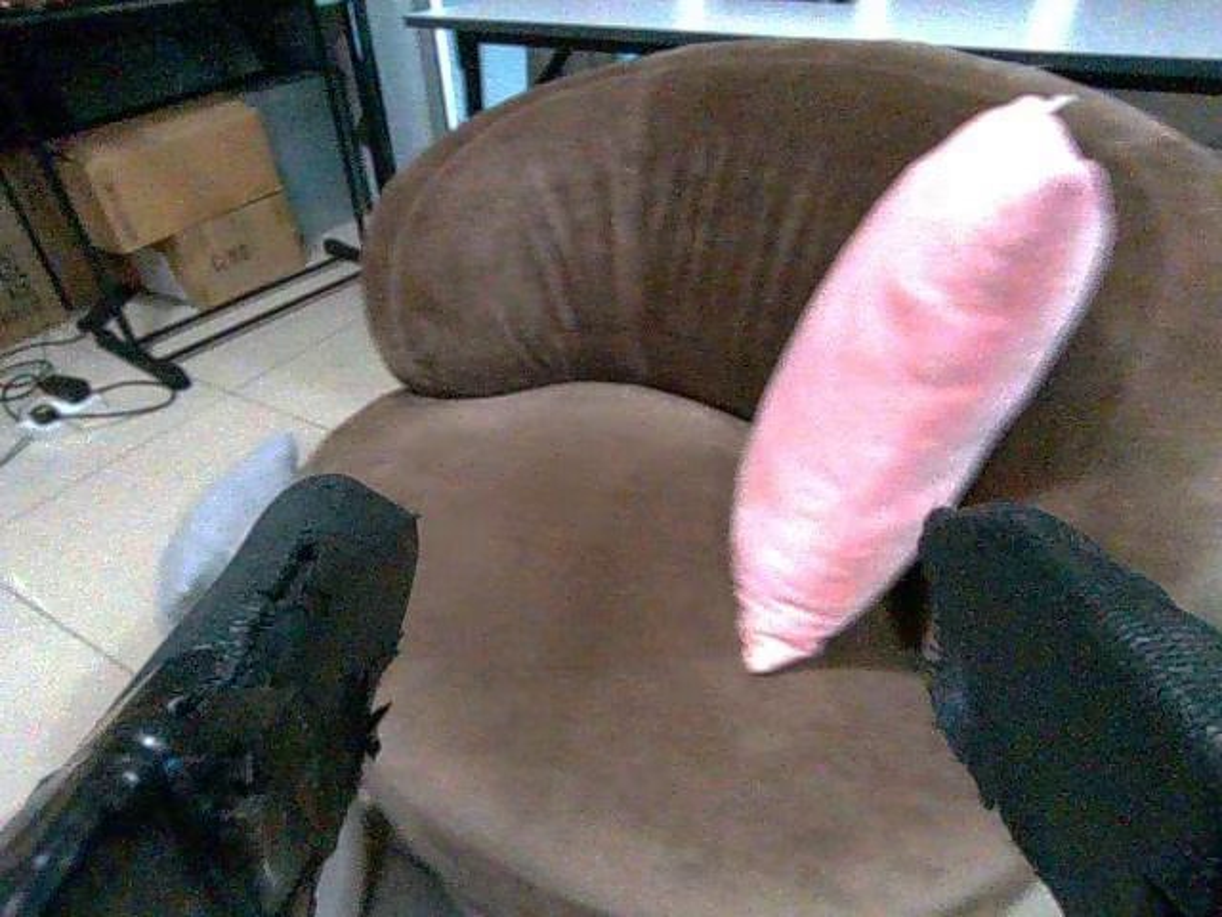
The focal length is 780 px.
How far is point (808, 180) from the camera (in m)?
0.752
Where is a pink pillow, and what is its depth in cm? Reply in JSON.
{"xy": [940, 316], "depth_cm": 42.4}
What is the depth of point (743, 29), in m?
0.913
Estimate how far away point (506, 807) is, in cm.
49.8
